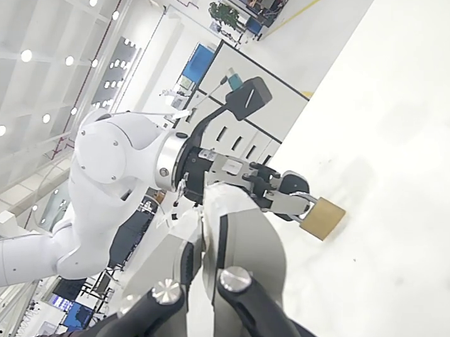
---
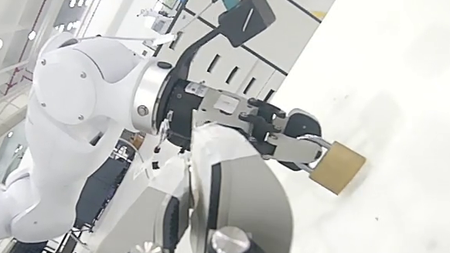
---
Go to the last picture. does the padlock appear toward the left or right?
right

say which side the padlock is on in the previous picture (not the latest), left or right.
right

